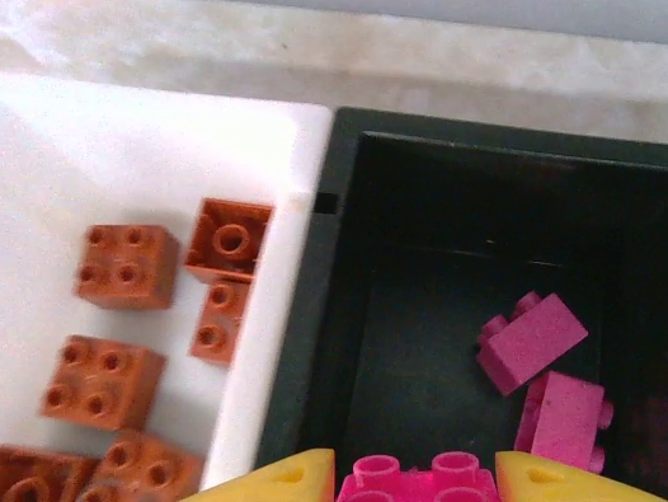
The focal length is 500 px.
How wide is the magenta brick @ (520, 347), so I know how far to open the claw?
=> 2.0 centimeters
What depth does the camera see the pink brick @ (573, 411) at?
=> 16.7 centimeters
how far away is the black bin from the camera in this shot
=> 19.1 centimeters
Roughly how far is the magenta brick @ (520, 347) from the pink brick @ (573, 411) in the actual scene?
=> 2.7 centimeters
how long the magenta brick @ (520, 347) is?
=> 3.8 centimeters
